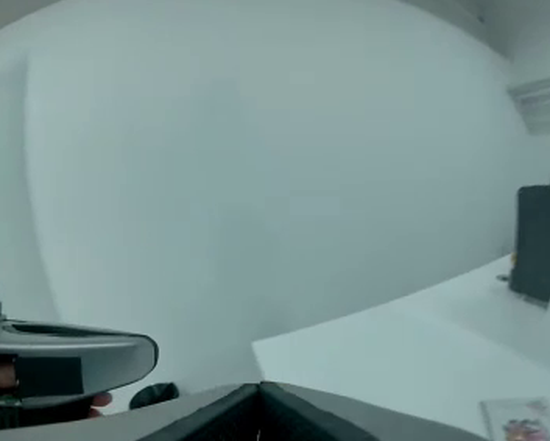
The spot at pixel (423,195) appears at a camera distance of 1.38 m.
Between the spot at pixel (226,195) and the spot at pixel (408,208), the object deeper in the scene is the spot at pixel (408,208).
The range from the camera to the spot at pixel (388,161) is 1.33 m.
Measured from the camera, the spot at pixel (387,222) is 1.32 m away.
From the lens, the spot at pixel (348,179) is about 1.25 m away.
